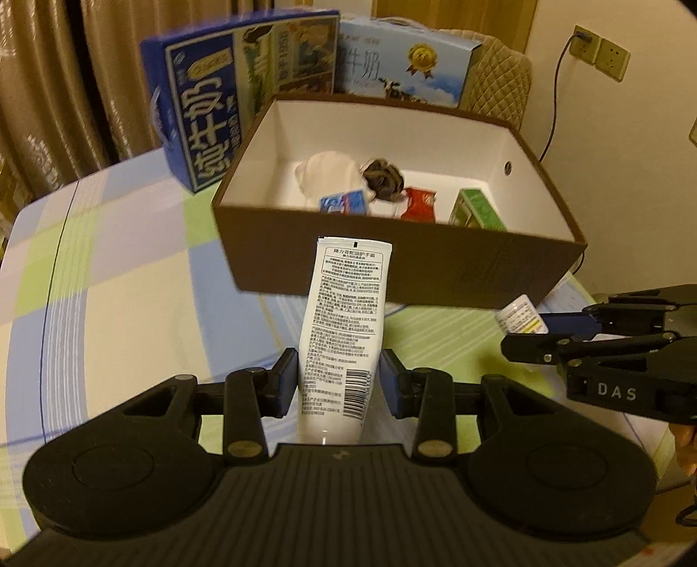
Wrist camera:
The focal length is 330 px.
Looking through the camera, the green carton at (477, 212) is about 34.5 cm away.
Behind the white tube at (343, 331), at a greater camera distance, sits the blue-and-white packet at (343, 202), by 18.2 cm.
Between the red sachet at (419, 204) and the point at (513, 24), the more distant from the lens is the point at (513, 24).
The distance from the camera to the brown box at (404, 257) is 27.2 cm.
